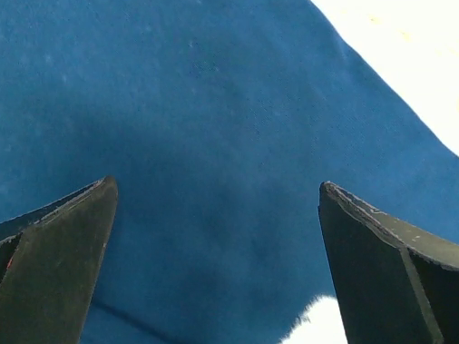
<question>To grab the cloth at pixel [157, 58], do I steer left or right?</question>
<answer>left</answer>
<question>how much further does the gripper need to advance to be level with the cloth at pixel [157, 58]</question>
<answer>0.052 metres</answer>
